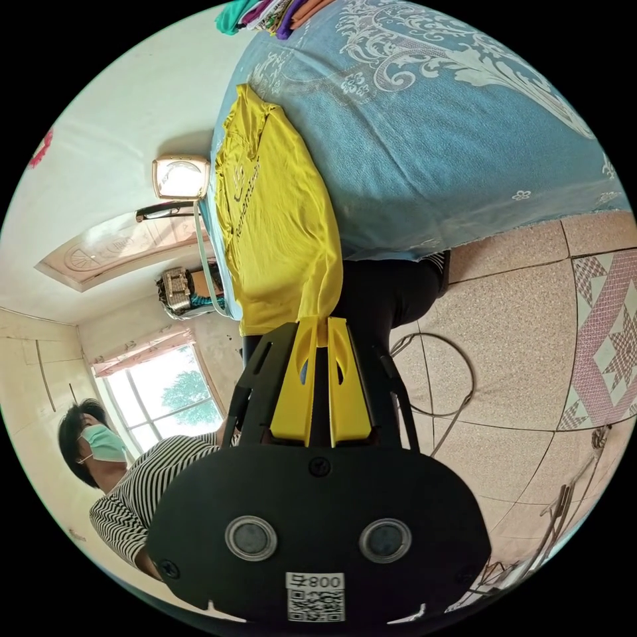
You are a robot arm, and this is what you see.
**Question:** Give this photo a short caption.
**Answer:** Gripper handling a shirt beside a bed

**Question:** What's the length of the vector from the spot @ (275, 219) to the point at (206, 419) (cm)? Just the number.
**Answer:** 391.0

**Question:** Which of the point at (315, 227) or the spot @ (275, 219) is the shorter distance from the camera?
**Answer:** point at (315, 227)

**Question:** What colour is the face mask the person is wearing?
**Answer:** The face mask is light green.

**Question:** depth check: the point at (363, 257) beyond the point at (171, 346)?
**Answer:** no

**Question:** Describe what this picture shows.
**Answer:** A fisheye view shows a black and yellow gripper at the edge of a yellow shirt laid on a blue patterned cover, with a masked person in a striped top nearby and a window behind them.

